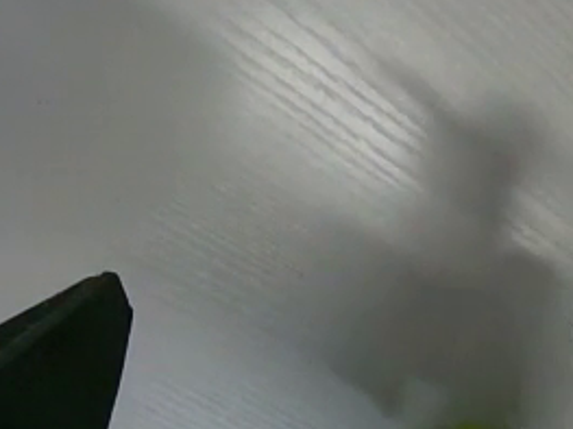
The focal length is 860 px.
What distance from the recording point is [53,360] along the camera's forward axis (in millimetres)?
123

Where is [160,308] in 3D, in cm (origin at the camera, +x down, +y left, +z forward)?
(3.2, 4.3, 30.5)

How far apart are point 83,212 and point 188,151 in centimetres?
3.9

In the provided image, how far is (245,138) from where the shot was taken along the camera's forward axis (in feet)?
0.965

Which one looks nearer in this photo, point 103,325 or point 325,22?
point 103,325

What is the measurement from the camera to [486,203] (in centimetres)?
32.2

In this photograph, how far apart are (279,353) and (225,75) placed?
0.105 m

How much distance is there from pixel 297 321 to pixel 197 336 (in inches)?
1.44

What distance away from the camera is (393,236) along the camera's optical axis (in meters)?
0.317

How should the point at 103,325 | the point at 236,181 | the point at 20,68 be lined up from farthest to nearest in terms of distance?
the point at 236,181
the point at 20,68
the point at 103,325

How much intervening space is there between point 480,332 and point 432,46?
11.7 centimetres

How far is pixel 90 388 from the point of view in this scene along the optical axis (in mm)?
137

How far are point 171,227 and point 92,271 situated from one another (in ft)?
0.097

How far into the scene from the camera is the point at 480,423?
1.152 ft

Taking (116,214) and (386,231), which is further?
(386,231)

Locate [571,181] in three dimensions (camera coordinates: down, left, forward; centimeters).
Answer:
(-1.3, -11.3, 32.8)

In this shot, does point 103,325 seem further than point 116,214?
No

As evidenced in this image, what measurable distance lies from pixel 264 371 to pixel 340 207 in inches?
2.65

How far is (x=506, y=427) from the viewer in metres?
0.355

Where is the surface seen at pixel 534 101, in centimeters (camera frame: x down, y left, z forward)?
(-4.3, -9.4, 31.4)

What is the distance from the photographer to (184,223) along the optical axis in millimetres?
298

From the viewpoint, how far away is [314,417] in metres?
0.332

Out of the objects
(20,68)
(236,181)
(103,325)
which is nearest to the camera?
(103,325)
